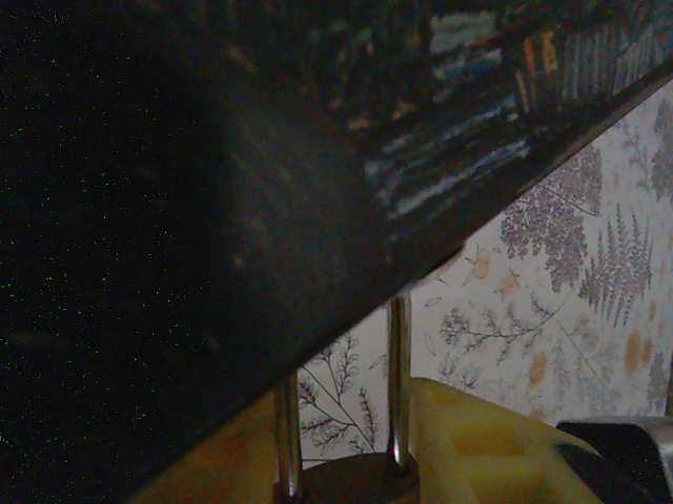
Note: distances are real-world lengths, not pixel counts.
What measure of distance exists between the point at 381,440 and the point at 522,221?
136mm

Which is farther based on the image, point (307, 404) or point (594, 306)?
point (594, 306)

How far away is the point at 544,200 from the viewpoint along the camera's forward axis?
9.23 inches

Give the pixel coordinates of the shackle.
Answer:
[396,366]

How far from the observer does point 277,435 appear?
7.4 cm

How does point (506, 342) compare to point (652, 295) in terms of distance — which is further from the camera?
point (652, 295)

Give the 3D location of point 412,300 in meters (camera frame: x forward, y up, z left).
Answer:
(0.170, -0.020, -0.030)

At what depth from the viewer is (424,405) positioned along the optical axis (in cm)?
7.7

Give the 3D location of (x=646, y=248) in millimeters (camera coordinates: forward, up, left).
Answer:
(358, 4, -271)

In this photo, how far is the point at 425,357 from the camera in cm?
17.8

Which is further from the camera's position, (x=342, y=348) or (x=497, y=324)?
(x=497, y=324)

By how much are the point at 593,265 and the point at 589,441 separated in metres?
0.19

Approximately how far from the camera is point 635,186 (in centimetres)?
32.9

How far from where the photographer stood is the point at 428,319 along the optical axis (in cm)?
17.7

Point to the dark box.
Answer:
[210, 210]

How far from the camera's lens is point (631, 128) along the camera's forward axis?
0.31 m

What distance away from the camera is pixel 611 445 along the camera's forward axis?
0.13 metres

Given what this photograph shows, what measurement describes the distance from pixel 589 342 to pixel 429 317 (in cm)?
18.7

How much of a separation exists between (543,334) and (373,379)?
0.14 meters
